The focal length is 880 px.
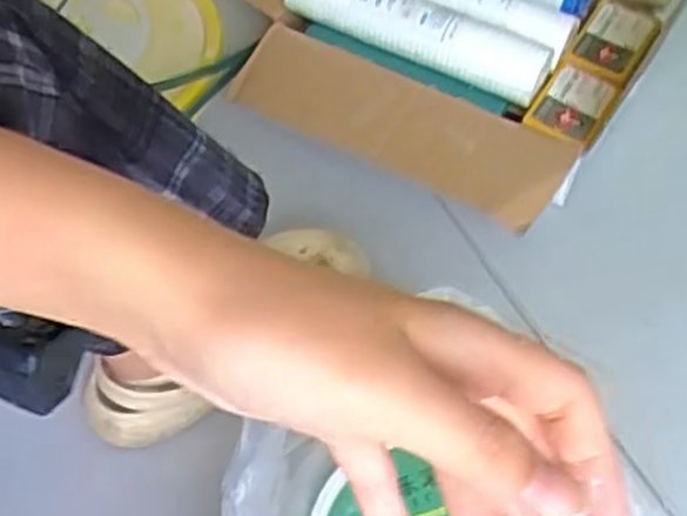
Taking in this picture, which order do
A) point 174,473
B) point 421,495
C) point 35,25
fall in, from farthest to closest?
point 174,473 → point 421,495 → point 35,25

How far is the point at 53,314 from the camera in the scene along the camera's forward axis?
23.8 cm

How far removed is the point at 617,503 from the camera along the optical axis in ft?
0.791

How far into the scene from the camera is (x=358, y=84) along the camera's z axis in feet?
2.726

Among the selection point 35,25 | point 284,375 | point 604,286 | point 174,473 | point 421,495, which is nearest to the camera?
point 284,375

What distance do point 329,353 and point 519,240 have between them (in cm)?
59.4

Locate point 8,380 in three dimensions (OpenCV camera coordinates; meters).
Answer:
(-0.107, 0.039, 0.276)

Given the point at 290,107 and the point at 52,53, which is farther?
the point at 290,107

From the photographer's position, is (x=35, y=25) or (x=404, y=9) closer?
(x=35, y=25)

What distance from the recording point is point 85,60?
399 millimetres

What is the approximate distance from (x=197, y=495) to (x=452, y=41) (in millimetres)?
472

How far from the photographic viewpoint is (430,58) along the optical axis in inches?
33.33

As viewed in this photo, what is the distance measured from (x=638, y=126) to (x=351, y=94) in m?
0.320

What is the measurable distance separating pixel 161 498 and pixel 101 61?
1.308 ft

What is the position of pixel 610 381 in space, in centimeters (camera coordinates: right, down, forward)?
(21.5, 10.0, 72.5)

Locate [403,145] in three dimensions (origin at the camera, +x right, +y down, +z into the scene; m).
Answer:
(0.055, -0.105, 0.819)

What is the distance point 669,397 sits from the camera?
0.735 metres

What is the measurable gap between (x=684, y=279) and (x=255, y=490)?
50.0 cm

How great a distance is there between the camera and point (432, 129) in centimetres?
81.4

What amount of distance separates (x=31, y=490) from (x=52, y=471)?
0.070 feet

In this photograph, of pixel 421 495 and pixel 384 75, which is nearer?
pixel 421 495

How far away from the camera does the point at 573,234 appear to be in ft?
2.625

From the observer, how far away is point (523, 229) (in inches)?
30.48
